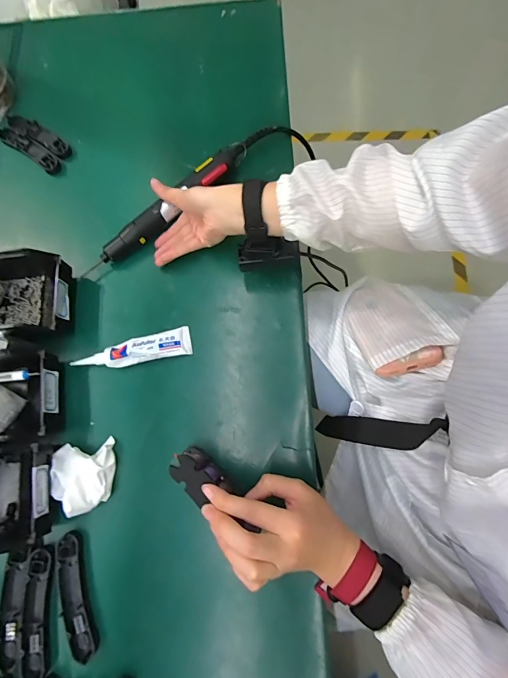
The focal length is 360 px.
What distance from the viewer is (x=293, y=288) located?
479 mm

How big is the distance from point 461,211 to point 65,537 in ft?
1.705

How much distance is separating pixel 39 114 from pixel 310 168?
0.500 m

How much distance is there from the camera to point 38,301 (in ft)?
1.627

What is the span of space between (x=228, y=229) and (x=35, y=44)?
1.913 feet

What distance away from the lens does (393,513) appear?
0.461 meters

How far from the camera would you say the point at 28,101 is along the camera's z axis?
57.5 cm

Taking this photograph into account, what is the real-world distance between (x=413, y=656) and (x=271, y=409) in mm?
254

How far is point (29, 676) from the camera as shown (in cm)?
39.6

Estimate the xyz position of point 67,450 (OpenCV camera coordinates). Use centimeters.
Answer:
(-22.7, 13.6, 43.9)

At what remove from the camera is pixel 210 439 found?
0.460m

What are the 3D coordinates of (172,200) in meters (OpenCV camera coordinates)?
(-0.110, -0.187, 0.469)

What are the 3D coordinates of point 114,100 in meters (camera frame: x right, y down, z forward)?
(-0.237, -0.405, 0.579)

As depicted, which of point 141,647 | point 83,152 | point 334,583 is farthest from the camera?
point 83,152

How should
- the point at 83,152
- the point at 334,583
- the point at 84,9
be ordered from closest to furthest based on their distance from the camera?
the point at 334,583
the point at 83,152
the point at 84,9

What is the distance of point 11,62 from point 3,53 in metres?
0.016

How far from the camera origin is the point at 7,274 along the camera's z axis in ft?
1.610

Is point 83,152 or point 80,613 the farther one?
point 83,152

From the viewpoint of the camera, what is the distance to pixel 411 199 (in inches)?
12.26

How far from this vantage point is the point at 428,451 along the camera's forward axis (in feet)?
1.285

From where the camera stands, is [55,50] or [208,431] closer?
[208,431]

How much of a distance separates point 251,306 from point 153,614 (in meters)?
0.385

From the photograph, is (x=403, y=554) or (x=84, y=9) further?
(x=84, y=9)
